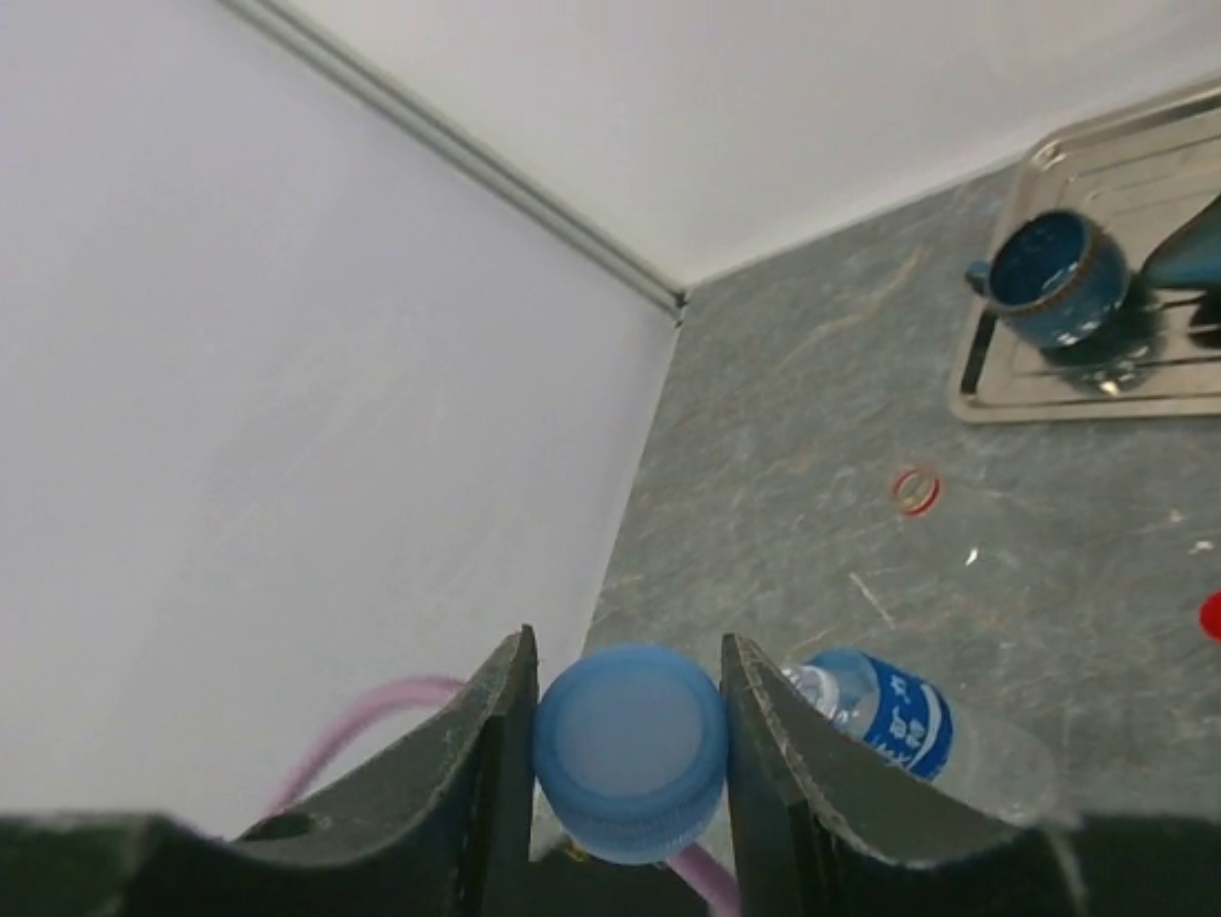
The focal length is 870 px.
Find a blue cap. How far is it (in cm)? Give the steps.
Pixel: (631, 722)
Endpoints: (630, 645), (630, 862)
Size in the image = 862 - 645 = 217 px
Actual size ≈ 3.3 cm
Distance from the camera = focal length × actual size / size in the image = 870 × 3.3 / 217 = 13.2 cm
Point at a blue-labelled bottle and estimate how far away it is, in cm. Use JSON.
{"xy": [986, 764], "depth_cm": 54.8}
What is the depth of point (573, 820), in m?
0.130
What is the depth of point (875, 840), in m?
0.067
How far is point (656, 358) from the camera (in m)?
1.120
